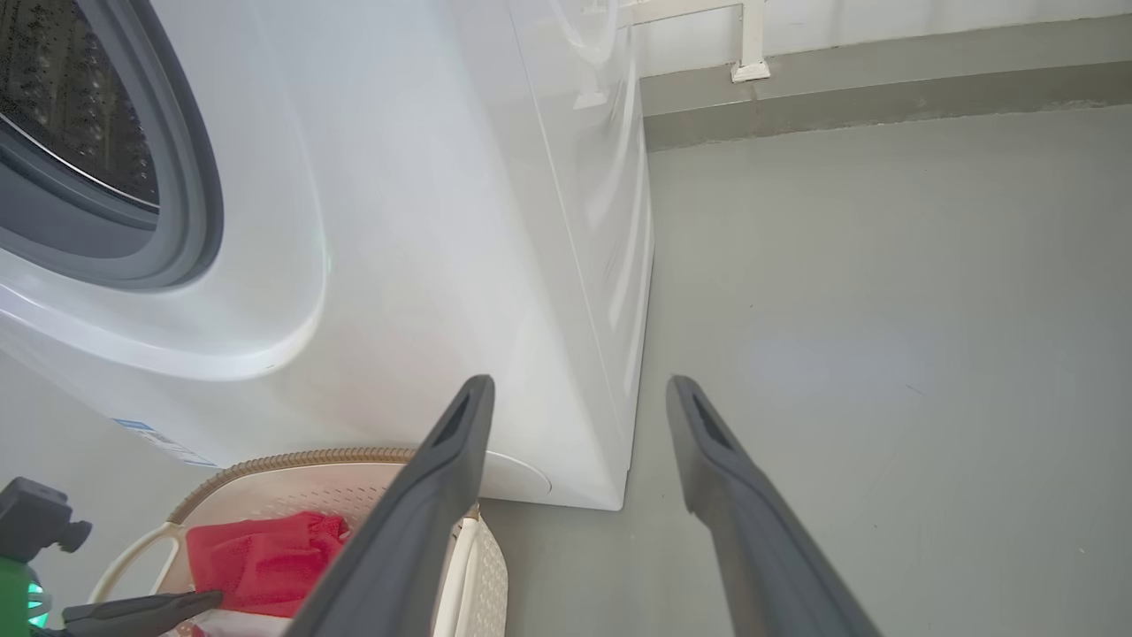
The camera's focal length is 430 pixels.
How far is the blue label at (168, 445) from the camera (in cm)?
45.7
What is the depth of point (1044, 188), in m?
0.529
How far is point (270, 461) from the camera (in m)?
0.360
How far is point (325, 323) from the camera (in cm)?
23.8
